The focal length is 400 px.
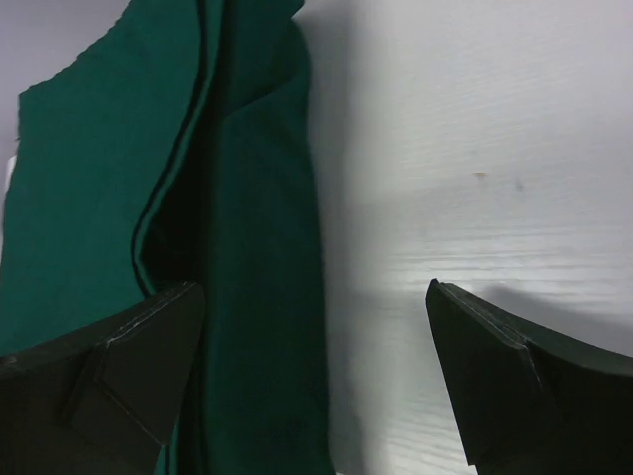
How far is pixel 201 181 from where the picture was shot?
0.178 meters

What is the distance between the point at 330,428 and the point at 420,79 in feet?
0.598

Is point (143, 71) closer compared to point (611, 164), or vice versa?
point (611, 164)

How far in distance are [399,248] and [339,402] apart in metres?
0.085

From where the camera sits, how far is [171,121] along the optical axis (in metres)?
0.186

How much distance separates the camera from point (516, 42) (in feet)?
0.547

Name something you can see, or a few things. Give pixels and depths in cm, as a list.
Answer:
- cloth [227, 246]: 17.2 cm

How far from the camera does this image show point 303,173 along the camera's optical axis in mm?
208

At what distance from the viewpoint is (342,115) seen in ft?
0.735

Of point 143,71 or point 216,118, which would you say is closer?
point 216,118

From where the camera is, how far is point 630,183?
5.37 inches

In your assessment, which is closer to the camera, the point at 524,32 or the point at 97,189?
the point at 524,32

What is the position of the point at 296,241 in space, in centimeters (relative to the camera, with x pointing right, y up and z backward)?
(-1.0, -0.2, -19.7)

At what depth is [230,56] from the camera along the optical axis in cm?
18.0

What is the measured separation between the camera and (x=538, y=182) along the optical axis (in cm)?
15.5

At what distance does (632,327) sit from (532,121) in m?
0.084

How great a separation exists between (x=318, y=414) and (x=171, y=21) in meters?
0.210

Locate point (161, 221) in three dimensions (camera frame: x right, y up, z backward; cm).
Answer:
(-7.1, 0.7, -18.0)
